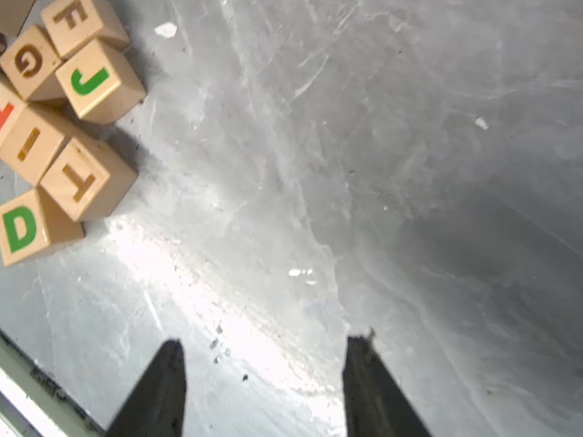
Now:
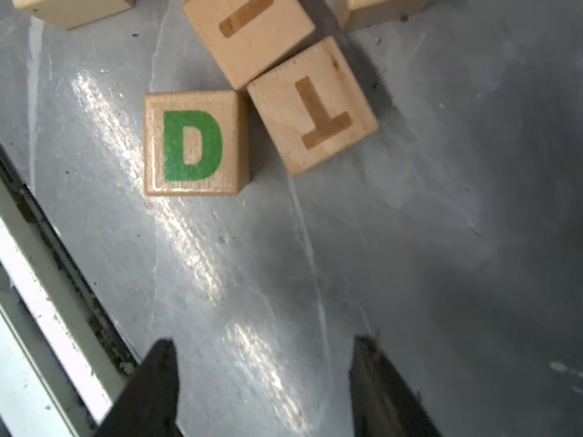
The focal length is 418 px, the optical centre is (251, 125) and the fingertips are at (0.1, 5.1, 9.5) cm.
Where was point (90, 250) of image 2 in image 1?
[9, 319]
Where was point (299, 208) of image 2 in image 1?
[116, 239]
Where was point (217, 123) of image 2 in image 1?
[30, 209]
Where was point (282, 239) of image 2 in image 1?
[114, 262]
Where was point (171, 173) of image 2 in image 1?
[14, 247]
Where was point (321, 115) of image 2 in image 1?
[79, 181]
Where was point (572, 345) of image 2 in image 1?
[297, 254]
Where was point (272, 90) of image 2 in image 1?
[52, 178]
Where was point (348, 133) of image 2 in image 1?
[95, 184]
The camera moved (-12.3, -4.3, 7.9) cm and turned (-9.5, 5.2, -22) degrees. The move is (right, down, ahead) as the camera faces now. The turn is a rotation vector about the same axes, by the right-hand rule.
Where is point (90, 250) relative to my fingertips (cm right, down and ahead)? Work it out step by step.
Match in image 1: (9, 319)
Lens distortion: small
Corrected for the turn = (9, 319) rotated by (9.5, -5.2, 22) degrees = (-76, 140)
Disparity in x = -76 − 90 = -166 px
Pixels from centre = -76 − 251 = -327 px
Depth = (focal length × move right − pixels from centre × move ahead) / disparity = (418 × (-12.3) − (-327) × 7.9) / (-166) = (-5141.4 − (-2583.3)) / (-166) = -2558.1 / (-166) = 15.4 cm
Right of the camera ≈ -6.0 cm
Down from the camera ≈ 4.3 cm
From the fingertips = (right, down, depth) − fingertips = (-6.0, 4.3, 15.4) − (0.1, 5.1, 9.5) = (-6.1, -0.8, 5.9) cm
Between the fingers? no
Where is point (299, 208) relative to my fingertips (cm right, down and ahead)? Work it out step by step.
Match in image 1: (116, 239)
Lens distortion: small
Corrected for the turn = (116, 239) rotated by (9.5, -5.2, 22) degrees = (56, 105)
Disparity in x = 56 − 299 = -243 px
Pixels from centre = 56 − 251 = -195 px
Depth = (focal length × move right − pixels from centre × move ahead) / disparity = (418 × (-12.3) − (-195) × 7.9) / (-243) = (-5141.4 − (-1540.5)) / (-243) = -3600.9 / (-243) = 14.8 cm
Right of the camera ≈ 1.7 cm
Down from the camera ≈ 2.7 cm
From the fingertips = (right, down, depth) − fingertips = (1.7, 2.7, 14.8) − (0.1, 5.1, 9.5) = (1.6, -2.4, 5.3) cm
Between the fingers? no
